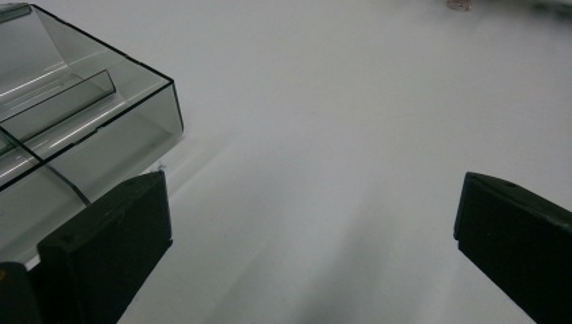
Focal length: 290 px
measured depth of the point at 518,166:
19.2 cm
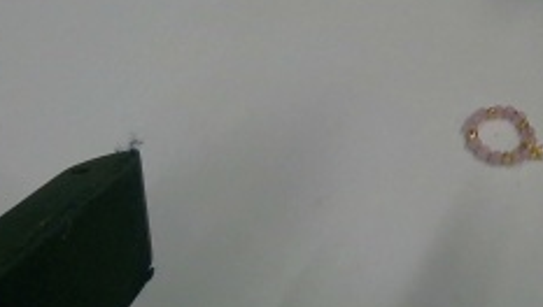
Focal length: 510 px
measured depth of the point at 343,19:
22.2 cm
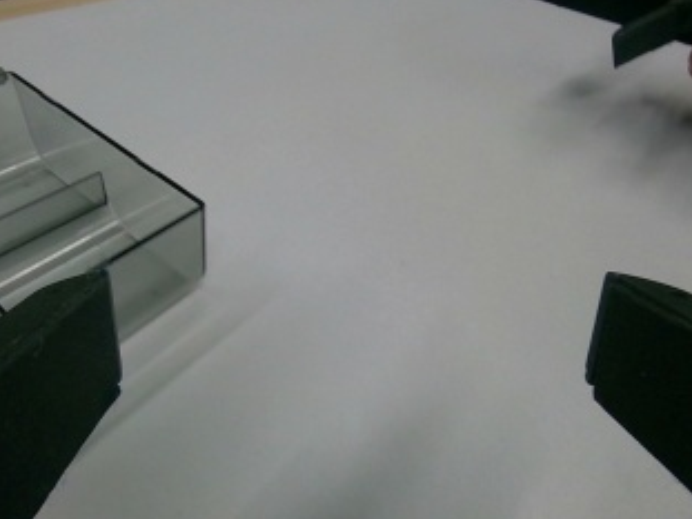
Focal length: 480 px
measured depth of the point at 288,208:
23.5 cm
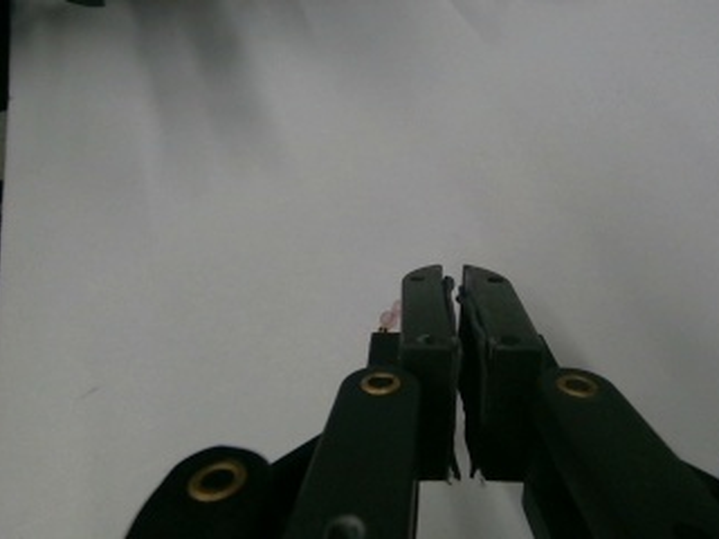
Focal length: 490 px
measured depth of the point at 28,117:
24.1 cm
